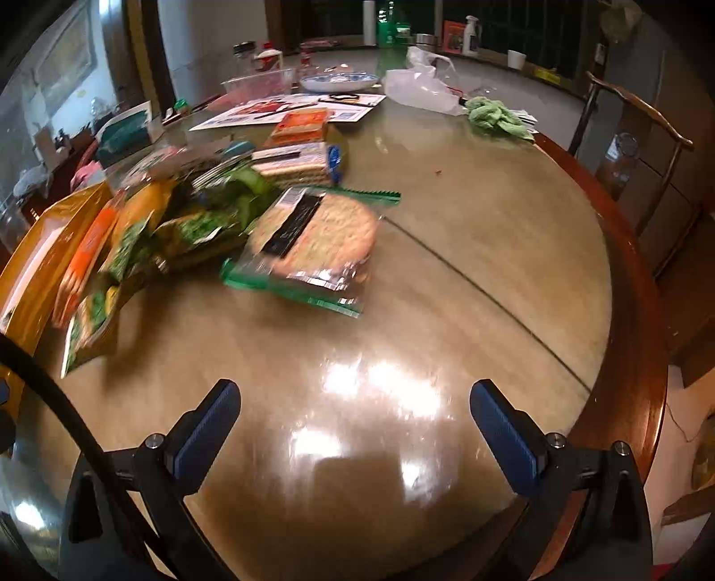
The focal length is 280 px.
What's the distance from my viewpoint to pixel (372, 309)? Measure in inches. 6.7in.
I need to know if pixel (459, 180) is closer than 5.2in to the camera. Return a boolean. False
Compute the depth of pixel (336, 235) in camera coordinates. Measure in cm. 14.7cm.
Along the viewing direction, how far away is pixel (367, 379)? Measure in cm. 14.4cm.
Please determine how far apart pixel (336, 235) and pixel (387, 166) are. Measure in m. 0.175m.
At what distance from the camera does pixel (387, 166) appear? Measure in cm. 27.3cm.
